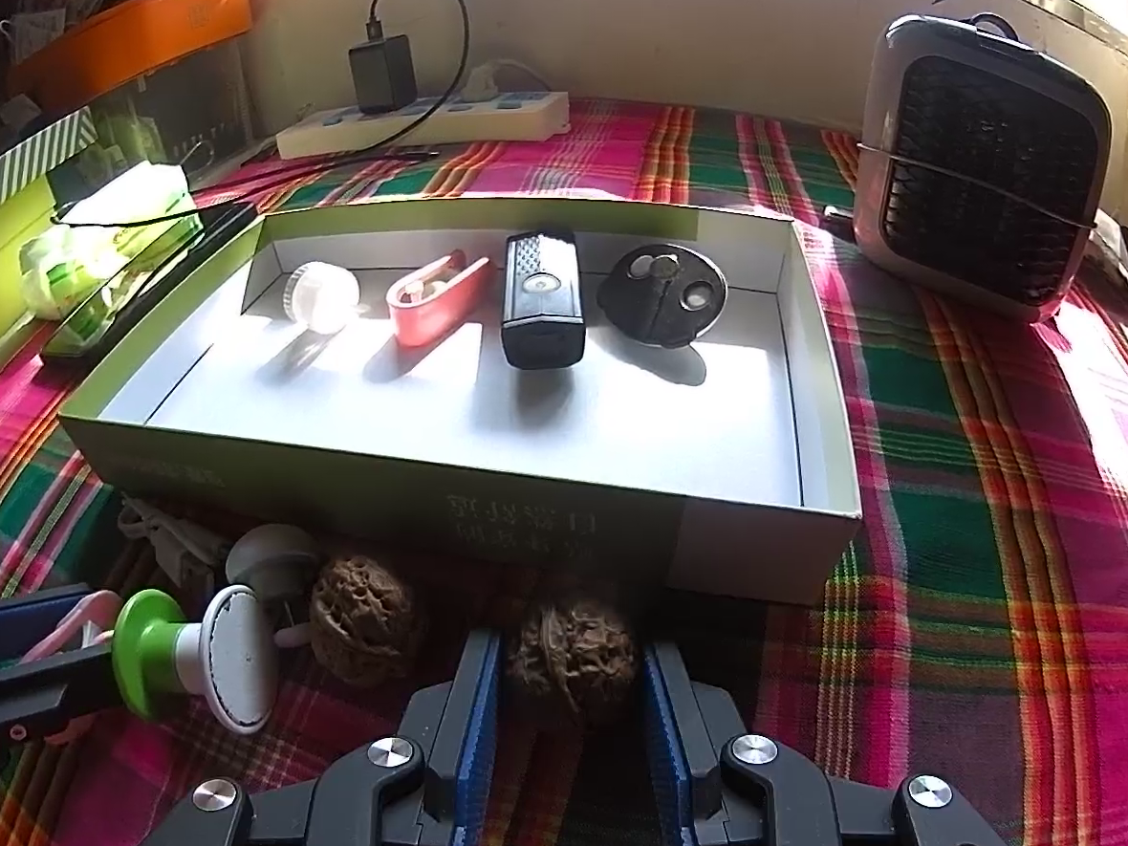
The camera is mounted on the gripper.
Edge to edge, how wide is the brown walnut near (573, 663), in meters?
0.025 meters
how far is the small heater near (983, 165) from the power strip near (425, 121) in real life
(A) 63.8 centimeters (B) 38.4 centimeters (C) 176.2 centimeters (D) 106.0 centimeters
B
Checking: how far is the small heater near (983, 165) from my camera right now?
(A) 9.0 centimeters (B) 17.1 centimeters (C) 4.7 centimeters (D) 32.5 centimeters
B
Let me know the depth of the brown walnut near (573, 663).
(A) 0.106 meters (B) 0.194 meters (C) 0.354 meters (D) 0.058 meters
A
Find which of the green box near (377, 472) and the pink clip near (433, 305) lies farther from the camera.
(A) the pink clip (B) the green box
A
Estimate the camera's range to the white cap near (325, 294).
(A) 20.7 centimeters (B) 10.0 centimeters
A
